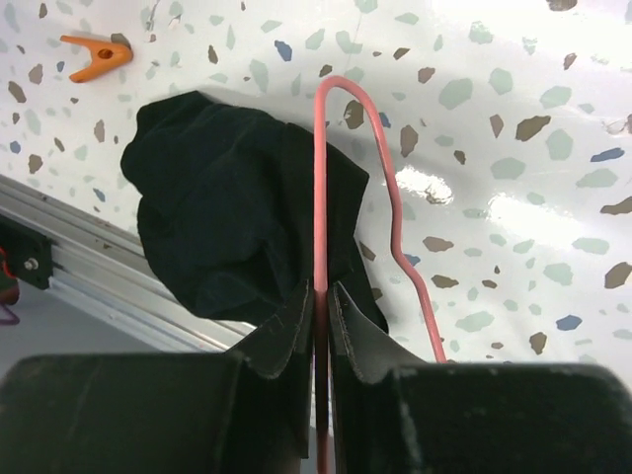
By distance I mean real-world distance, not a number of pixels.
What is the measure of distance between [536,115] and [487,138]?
30 mm

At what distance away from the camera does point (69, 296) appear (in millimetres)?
445

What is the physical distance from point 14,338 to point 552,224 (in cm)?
64.6

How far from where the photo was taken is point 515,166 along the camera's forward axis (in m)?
0.246

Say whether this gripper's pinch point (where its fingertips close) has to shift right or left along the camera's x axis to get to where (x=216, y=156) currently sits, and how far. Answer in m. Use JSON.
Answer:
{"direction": "left", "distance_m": 0.076}

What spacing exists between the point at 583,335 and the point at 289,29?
295mm

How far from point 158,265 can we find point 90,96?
0.156m

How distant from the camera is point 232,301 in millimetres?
331

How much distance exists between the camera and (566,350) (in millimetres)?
283

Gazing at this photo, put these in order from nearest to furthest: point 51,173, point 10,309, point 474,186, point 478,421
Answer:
point 478,421, point 474,186, point 51,173, point 10,309

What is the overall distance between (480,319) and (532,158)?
4.88 inches

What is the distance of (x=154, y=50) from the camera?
0.968ft

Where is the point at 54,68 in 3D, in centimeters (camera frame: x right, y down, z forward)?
(-23.2, -15.0, 33.1)

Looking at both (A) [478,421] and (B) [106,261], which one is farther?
(B) [106,261]

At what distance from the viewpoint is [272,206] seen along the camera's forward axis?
0.884 ft

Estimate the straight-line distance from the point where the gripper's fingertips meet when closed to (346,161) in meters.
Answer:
0.142

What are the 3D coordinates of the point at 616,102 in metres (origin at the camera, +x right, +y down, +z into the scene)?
(0.166, -0.080, 0.217)

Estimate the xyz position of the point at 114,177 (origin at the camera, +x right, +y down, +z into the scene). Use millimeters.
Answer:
(-194, -61, 357)

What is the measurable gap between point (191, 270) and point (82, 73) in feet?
0.584

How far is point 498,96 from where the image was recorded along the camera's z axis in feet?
0.769

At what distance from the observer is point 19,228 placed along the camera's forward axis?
418 millimetres

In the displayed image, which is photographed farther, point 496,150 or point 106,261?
point 106,261

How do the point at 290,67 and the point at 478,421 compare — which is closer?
the point at 478,421

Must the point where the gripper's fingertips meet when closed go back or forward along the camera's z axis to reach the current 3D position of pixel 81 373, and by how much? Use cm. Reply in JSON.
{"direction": "back", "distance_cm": 11.7}

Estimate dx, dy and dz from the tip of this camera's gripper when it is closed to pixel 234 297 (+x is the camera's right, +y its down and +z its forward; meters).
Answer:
(-0.074, 0.028, 0.177)

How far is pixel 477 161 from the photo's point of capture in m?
0.253

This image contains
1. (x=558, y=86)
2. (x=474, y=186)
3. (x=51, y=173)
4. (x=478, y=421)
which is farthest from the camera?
(x=51, y=173)
